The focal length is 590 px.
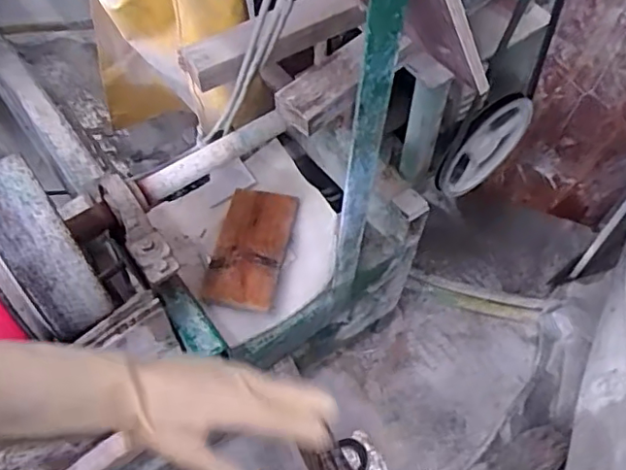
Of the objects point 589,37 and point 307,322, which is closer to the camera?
point 307,322

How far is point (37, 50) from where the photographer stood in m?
1.636

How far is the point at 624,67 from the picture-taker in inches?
45.25

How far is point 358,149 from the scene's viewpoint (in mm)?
730

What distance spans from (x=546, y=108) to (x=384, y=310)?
563 millimetres

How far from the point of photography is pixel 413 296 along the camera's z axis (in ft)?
4.737

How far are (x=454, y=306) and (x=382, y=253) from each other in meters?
0.449

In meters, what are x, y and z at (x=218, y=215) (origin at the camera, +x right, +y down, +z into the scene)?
(-0.172, -0.036, 1.074)

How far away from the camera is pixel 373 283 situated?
1.096 metres

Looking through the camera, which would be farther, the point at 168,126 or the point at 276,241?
the point at 168,126

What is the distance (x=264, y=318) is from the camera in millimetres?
981

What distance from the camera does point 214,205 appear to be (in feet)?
3.574

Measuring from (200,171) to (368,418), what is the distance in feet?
2.377

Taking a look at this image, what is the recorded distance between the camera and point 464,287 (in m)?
1.465

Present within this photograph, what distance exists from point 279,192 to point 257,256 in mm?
152

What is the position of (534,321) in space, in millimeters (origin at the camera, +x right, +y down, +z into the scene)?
(525, 206, 1401)

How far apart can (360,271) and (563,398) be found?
1.812ft

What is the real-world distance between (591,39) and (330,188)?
58.7 cm

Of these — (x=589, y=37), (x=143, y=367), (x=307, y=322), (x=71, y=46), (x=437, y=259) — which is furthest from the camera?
(x=71, y=46)

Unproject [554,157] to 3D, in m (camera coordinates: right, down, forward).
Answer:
(0.573, -0.183, 1.403)

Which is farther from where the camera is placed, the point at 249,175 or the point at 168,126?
the point at 168,126

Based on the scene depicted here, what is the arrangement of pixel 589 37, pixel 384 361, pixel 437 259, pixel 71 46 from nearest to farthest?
pixel 589 37
pixel 384 361
pixel 437 259
pixel 71 46

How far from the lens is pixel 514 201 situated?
1595 mm
